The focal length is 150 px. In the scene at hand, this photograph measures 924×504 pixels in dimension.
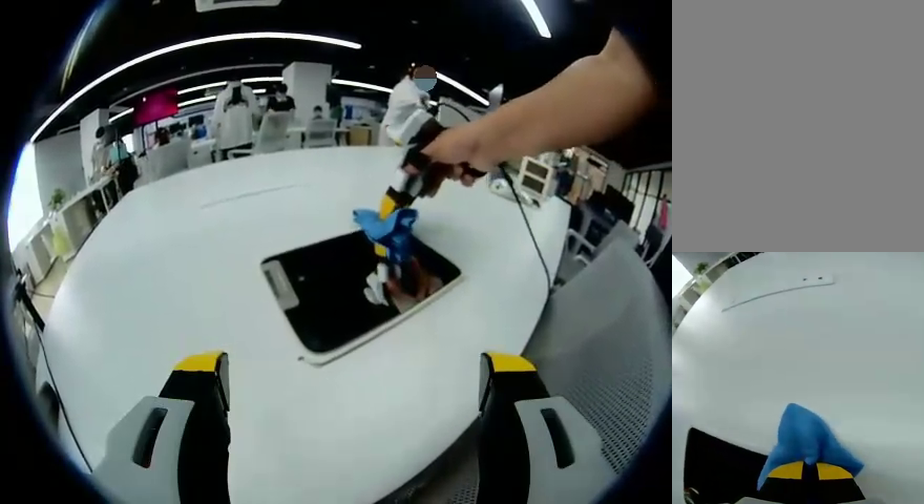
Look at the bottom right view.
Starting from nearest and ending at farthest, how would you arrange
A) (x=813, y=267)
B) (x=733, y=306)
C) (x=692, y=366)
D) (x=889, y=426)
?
(x=889, y=426), (x=692, y=366), (x=813, y=267), (x=733, y=306)

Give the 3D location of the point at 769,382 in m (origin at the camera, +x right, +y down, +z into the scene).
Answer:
(-0.034, 0.006, 0.179)

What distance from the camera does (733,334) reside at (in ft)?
0.856

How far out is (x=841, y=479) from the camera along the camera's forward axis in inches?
2.88

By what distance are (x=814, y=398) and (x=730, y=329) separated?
231mm

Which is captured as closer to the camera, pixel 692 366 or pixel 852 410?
pixel 852 410

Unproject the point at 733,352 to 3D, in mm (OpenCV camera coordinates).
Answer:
(-108, -45, 234)

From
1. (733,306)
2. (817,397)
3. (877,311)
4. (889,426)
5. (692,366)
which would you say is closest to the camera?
(889,426)

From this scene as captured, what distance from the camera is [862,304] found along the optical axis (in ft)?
0.627

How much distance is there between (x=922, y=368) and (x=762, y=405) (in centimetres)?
19.1

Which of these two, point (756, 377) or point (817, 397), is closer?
point (817, 397)

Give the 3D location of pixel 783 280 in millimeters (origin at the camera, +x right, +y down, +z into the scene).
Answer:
(-36, -243, 307)

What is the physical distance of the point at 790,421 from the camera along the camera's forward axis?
0.121 meters

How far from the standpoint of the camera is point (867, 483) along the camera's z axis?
0.322ft

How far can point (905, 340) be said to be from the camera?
5.71 inches

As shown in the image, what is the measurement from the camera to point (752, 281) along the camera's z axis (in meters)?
0.384

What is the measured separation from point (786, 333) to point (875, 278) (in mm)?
213

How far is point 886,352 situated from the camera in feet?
0.484

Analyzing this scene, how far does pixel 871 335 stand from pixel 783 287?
22.6 centimetres

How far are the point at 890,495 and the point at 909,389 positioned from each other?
10.7cm

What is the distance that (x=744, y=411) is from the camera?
17.5 centimetres

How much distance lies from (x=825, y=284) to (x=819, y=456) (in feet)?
0.924

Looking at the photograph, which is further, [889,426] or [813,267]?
[813,267]
